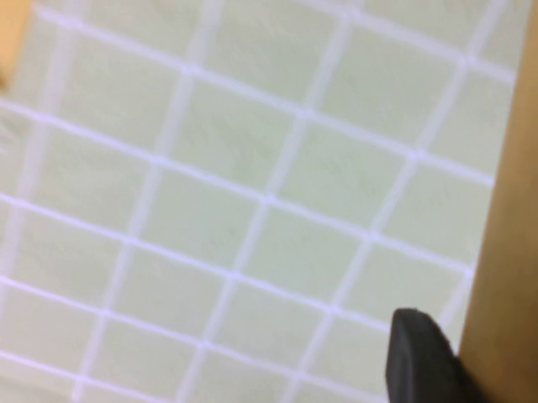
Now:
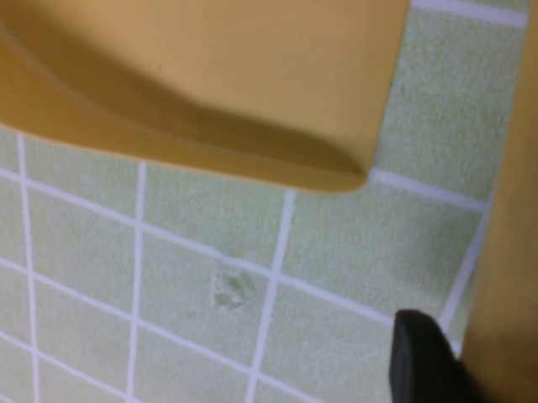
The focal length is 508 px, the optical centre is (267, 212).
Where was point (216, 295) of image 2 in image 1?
out of view
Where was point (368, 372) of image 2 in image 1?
[104, 189]
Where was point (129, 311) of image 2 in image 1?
out of view
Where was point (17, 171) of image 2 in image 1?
out of view
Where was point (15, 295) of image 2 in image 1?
out of view
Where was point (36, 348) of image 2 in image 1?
out of view
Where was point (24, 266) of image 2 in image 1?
out of view
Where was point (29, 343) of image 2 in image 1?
out of view
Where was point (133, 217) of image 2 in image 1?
out of view
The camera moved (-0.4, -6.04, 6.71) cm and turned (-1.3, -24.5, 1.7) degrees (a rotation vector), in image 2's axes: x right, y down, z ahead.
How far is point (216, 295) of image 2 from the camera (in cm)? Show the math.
In image 1: out of view, so can't triangulate
Estimated depth ≈ 16.1 cm
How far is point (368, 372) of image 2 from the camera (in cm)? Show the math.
In image 1: (104, 189)
Lens distortion: small
With the camera's turn undone = (104, 189) rotated by (1.3, 24.5, -1.7) degrees = (326, 180)
Disparity in y = 180 - 372 = -192 px
Pixels from centre = 180 - 212 = -32 px
Depth = (focal length * move down - pixels from centre * move ahead) / disparity = (508 * (-6.04) - (-32) * 6.71) / (-192) = (-3068.32 - (-214.72)) / (-192) = -2853.6 / (-192) = 14.9 cm
